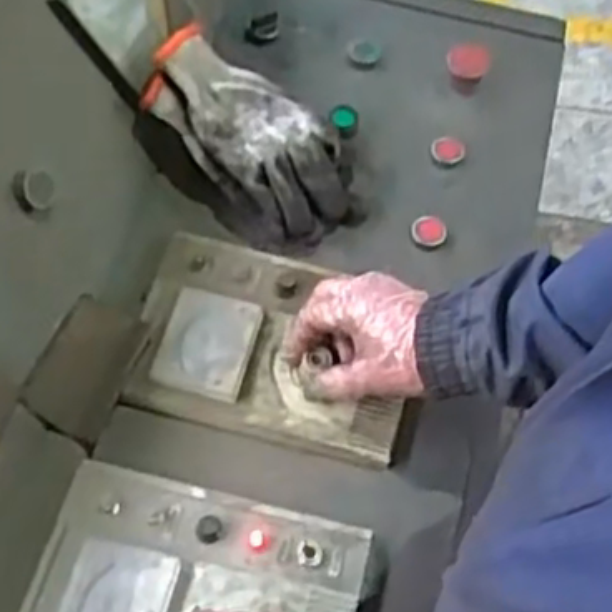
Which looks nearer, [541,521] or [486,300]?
[541,521]

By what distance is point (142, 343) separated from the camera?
0.78 metres

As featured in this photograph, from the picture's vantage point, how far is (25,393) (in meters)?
0.75

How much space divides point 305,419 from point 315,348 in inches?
2.13

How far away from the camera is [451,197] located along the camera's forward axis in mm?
886

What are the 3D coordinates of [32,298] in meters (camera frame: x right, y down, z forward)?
(-0.202, -0.006, 0.765)

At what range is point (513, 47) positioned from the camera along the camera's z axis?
95.3 centimetres

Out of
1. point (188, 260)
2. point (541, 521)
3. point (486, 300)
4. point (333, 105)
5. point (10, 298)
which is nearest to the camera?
point (541, 521)

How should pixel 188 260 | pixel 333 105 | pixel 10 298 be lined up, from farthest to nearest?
pixel 333 105 > pixel 188 260 > pixel 10 298

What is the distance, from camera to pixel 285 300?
0.82m

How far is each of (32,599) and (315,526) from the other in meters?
0.19

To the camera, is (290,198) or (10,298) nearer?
(10,298)

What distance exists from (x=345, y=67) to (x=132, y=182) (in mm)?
235

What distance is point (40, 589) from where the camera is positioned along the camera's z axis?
0.69 meters

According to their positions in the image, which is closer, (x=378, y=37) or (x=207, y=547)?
(x=207, y=547)

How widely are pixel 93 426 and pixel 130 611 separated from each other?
0.15m

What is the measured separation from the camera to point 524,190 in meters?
0.88

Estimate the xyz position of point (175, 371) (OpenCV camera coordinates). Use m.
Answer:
(-0.098, 0.049, 0.772)

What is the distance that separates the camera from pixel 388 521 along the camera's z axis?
2.400ft

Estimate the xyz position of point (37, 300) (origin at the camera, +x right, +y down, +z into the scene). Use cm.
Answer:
(-19.9, -0.5, 76.8)

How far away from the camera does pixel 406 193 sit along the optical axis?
0.89m

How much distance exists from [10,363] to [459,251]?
0.37 m

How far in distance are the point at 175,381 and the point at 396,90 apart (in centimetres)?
35.6
